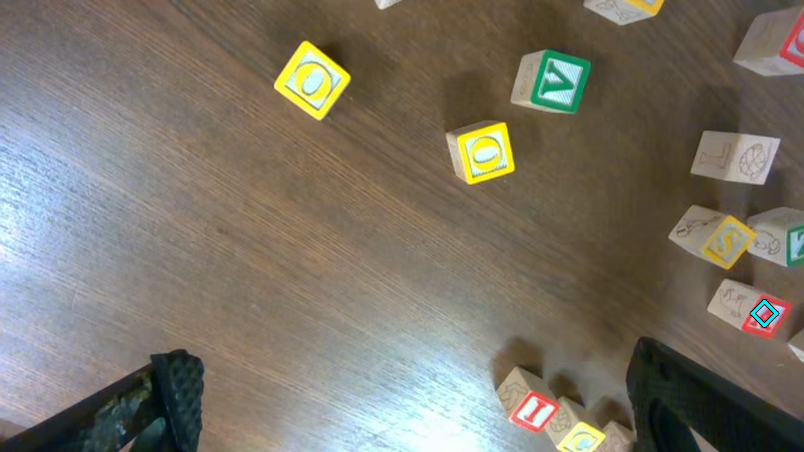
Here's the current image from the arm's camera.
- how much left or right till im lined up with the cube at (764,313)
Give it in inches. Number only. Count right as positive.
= 10.6
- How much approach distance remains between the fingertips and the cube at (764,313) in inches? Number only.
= 6.7
